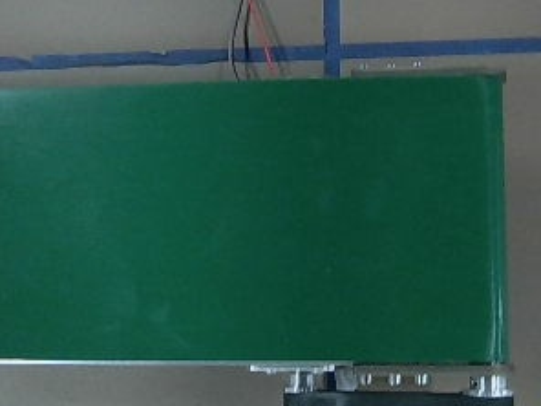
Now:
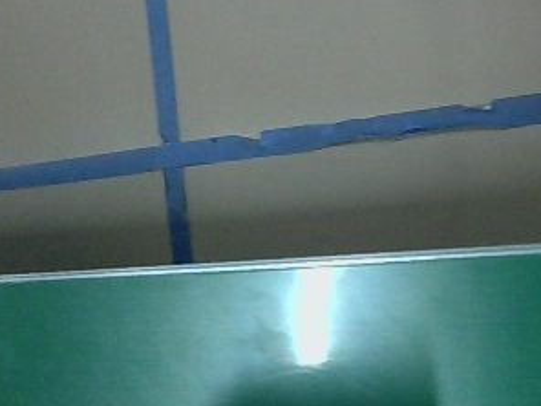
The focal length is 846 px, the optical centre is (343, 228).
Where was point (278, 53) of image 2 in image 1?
[49, 14]
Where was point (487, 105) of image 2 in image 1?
[163, 52]
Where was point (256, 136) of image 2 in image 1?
[28, 58]
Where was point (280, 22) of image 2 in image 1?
out of view
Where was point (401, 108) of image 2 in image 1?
[117, 50]
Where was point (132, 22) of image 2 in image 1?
out of view
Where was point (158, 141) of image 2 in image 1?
out of view
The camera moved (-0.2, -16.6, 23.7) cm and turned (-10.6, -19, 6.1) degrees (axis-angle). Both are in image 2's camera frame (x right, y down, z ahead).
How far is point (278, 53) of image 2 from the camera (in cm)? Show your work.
Same point in image 1: (49, 14)
Lens distortion: small
Corrected for the turn = (49, 14) rotated by (10.6, 19, -6.1) degrees = (303, -126)
Parallax in y = -126 − 53 = -179 px
Pixels from centre = -126 − 228 = -354 px
Depth = (focal length × move down − pixels from centre × move ahead) ÷ parallax = (846 × (-16.6) − (-354) × 23.7) ÷ (-179) = (-14043.6 − (-8389.8)) ÷ (-179) = -5653.8 ÷ (-179) = 31.6 cm
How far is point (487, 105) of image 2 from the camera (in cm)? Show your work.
Same point in image 1: (163, 52)
Lens distortion: small
Corrected for the turn = (163, 52) rotated by (10.6, 19, -6.1) degrees = (418, -110)
Parallax in y = -110 − 105 = -215 px
Pixels from centre = -110 − 228 = -338 px
Depth = (focal length × move down − pixels from centre × move ahead) ÷ parallax = (846 × (-16.6) − (-338) × 23.7) ÷ (-215) = (-14043.6 − (-8010.6)) ÷ (-215) = -6033 ÷ (-215) = 28.1 cm
